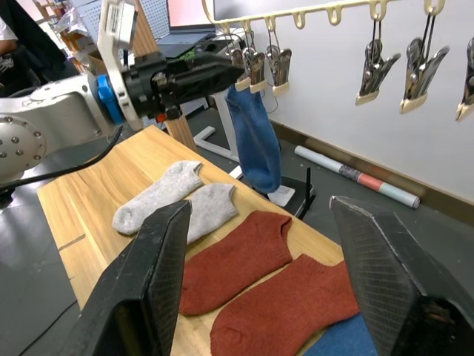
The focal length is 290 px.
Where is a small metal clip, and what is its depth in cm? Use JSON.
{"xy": [422, 70], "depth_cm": 19.7}
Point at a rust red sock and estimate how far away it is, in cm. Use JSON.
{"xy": [254, 250], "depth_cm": 38.2}
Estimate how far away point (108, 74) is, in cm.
27.6
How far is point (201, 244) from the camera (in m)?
0.416
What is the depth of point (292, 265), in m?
0.353
